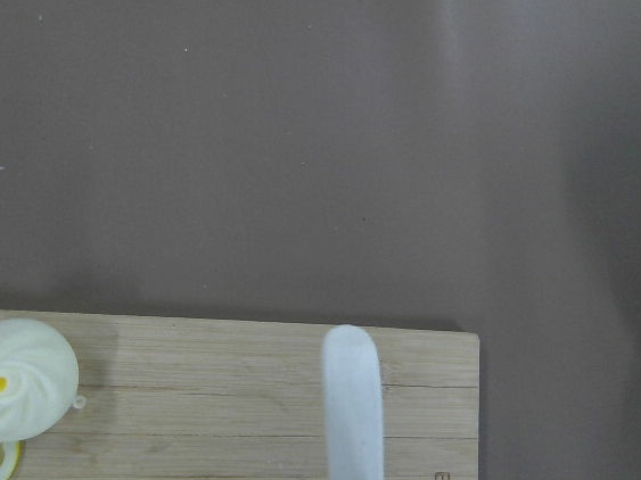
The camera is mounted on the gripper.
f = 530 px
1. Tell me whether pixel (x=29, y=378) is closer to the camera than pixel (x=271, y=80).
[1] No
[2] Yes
[2]
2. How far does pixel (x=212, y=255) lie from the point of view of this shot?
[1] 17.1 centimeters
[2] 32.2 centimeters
[2]
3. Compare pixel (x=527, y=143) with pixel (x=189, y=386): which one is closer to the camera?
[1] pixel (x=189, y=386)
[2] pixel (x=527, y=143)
[1]
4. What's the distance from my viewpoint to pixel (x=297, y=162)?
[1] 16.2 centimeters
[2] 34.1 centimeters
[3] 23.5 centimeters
[2]
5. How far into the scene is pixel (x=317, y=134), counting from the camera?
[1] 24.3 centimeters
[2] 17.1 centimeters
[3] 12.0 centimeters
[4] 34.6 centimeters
[4]
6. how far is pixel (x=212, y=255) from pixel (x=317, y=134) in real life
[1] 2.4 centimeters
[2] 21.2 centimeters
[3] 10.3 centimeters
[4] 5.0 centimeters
[3]
